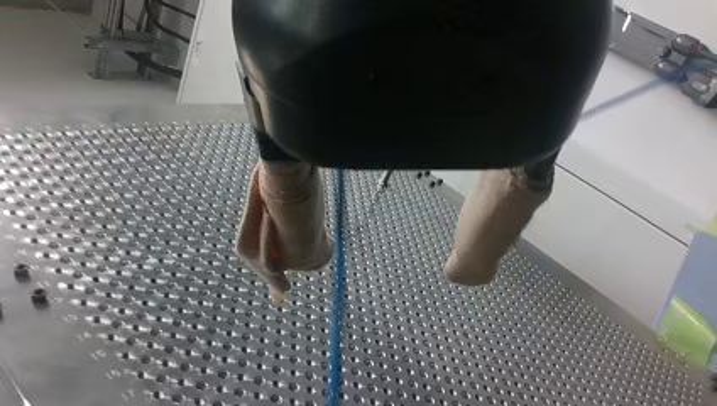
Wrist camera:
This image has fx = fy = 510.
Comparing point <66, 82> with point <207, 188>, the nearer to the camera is point <207, 188>.
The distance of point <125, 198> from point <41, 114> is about 16.9 cm.
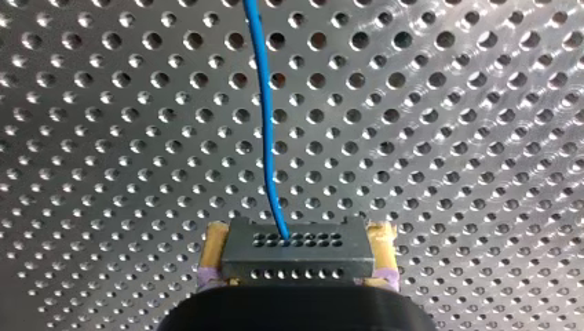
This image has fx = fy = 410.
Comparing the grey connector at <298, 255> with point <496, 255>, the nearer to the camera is the grey connector at <298, 255>.
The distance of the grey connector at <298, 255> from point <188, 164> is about 14.9 cm.
